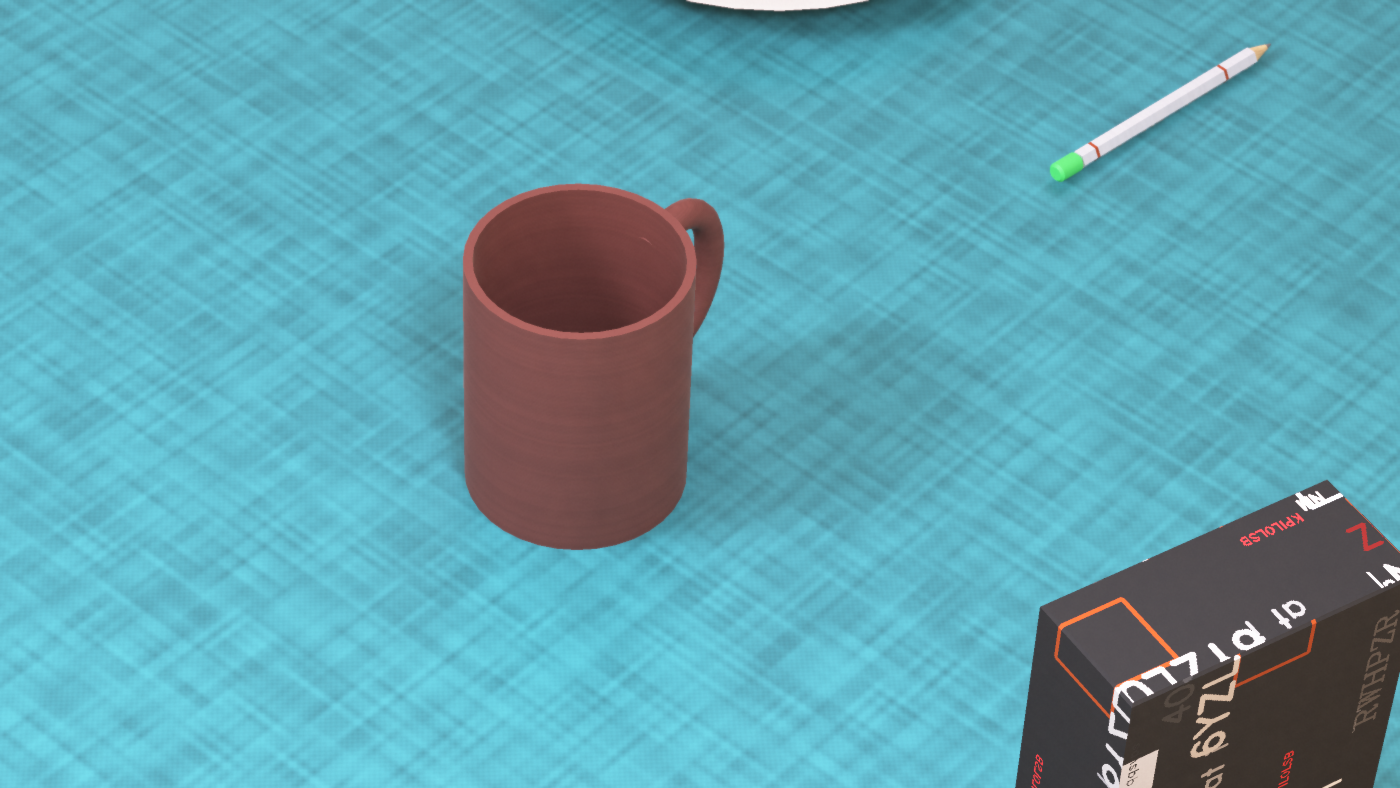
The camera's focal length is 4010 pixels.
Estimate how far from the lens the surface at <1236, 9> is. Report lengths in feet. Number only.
5.0
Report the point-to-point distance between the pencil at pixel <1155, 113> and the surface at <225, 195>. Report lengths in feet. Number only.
1.1
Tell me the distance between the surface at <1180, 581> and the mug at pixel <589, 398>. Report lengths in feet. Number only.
0.9
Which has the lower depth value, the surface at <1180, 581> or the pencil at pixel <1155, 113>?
surface at <1180, 581>
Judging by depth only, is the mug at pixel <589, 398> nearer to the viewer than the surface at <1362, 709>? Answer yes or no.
No.
